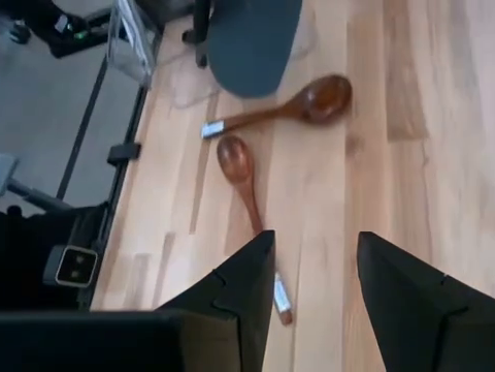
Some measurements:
Query: How far laterally do the gripper fingers have to travel to be aligned with the spoon handle seen at (218, 127)? Answer in centimetres. Roughly is fine. Leave out the unit. Use signs: + is right.
Result: -10
Query: What is the remaining forward travel for the fingers to reach the spoon handle seen at (218, 127)? Answer in centimetres. Roughly is fine. Leave out the unit.
Result: 33
Query: Hey, is the dark wooden spoon seen at (317, 106) within 15 cm of your fingertips right now?
Result: no
